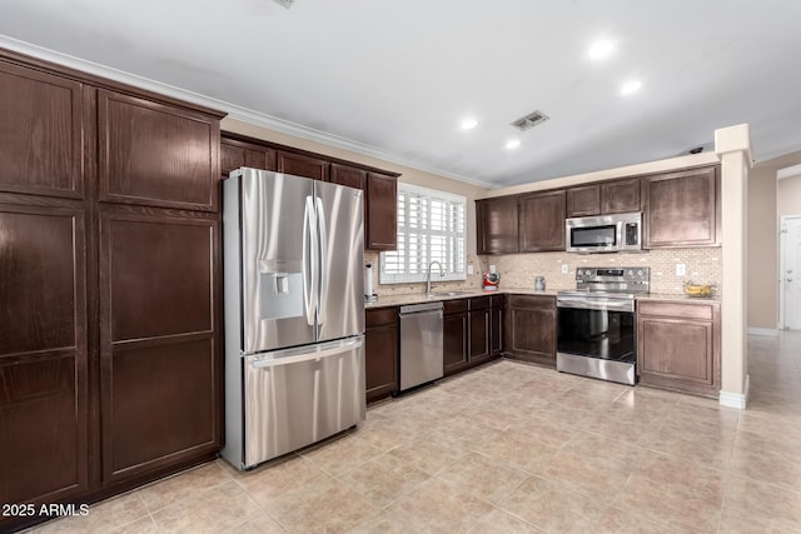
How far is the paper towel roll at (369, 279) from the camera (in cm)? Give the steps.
Endpoints: (368, 263), (369, 299)
Physical size ≈ 39.6 cm
Apparent size = √((369 - 368)² + (299 - 263)²) = 36 px
Focal length ≈ 370 px
Depth = focal length · physical size / apparent size = 370 · 39.6 / 36 = 407.0 cm
